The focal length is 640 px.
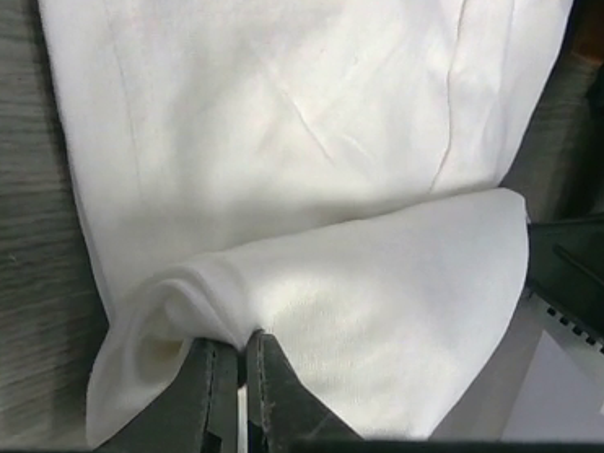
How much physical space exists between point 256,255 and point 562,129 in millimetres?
392

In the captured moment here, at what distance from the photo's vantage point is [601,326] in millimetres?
328

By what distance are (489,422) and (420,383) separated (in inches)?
21.17

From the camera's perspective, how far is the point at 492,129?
27.7cm

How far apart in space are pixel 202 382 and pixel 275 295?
4.8 cm

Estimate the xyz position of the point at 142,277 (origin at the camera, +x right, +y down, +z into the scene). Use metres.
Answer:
(-0.038, 0.012, 0.151)

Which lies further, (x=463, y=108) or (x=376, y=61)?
(x=463, y=108)

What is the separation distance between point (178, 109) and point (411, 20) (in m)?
0.10

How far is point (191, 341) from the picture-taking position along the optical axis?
0.414 ft

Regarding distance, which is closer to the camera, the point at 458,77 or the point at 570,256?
the point at 458,77

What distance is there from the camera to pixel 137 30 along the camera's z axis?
0.13 m

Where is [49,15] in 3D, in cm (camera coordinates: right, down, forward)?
(-4.6, -3.8, 11.4)

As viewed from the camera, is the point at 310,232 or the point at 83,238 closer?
the point at 83,238

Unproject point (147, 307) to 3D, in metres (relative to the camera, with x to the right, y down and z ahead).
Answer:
(-0.035, 0.018, 0.140)

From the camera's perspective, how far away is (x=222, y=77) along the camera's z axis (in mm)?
153

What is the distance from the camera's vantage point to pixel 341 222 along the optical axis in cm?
20.5

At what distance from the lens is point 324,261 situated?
0.17m

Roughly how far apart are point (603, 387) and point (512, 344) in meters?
0.10

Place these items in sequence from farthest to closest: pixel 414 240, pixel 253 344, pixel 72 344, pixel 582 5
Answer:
1. pixel 582 5
2. pixel 414 240
3. pixel 72 344
4. pixel 253 344

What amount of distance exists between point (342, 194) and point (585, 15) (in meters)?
0.28

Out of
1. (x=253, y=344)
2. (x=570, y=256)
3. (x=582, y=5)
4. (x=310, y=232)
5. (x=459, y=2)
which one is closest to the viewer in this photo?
(x=253, y=344)

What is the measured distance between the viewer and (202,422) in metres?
0.08

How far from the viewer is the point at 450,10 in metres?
0.23
